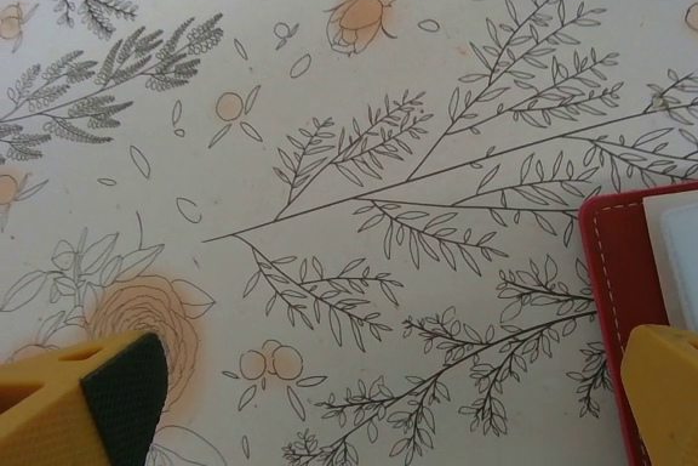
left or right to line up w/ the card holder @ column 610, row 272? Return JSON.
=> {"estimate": "right"}
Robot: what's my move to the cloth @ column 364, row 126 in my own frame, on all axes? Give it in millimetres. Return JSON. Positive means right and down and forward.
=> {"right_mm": -8, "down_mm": -26, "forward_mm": 60}
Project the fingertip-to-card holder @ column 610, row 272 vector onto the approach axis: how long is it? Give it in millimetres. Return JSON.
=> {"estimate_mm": 21}
